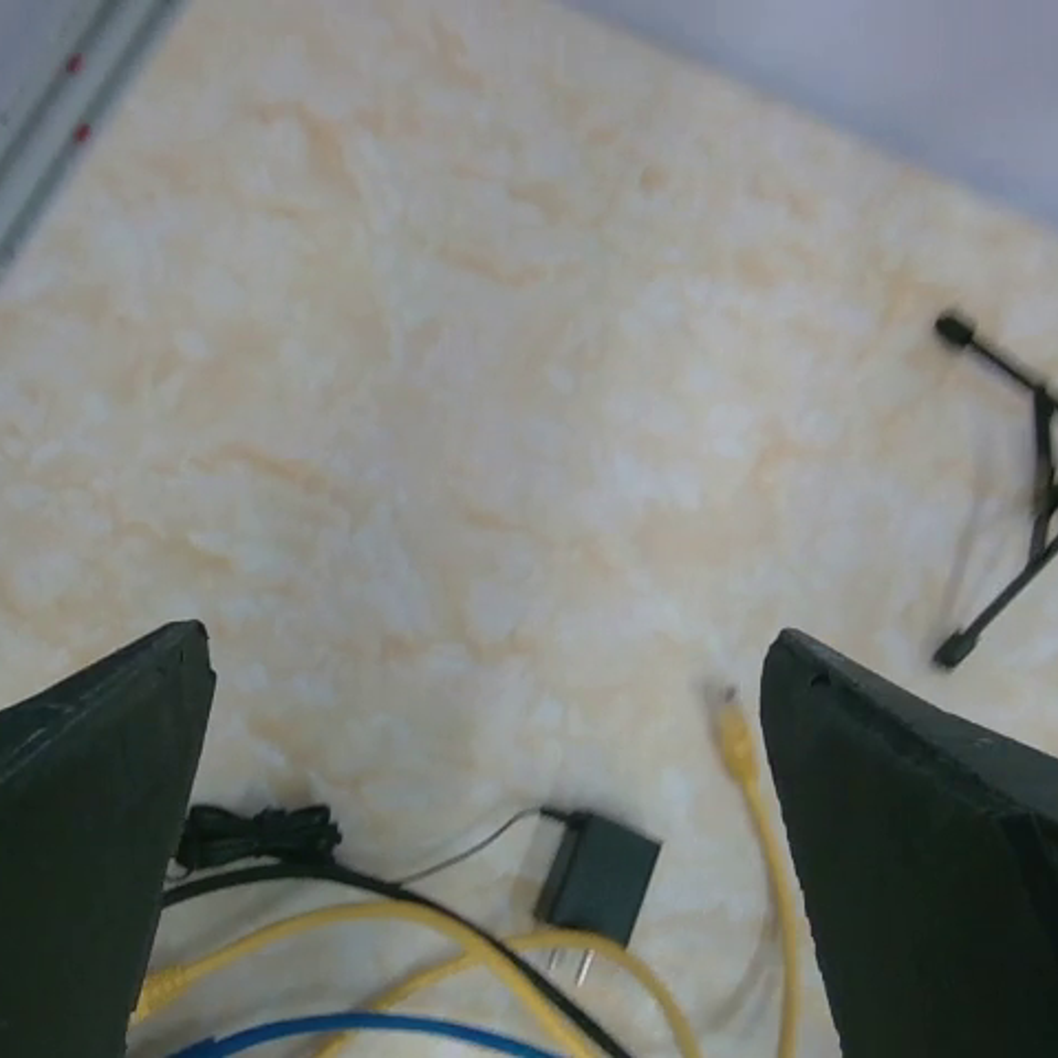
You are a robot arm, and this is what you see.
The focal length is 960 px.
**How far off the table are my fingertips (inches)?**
10.5 in

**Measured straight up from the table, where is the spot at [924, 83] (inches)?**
1.8 in

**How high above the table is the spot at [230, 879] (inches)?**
0.6 in

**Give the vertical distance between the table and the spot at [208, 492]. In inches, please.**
0.0 in

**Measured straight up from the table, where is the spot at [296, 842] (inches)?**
0.8 in

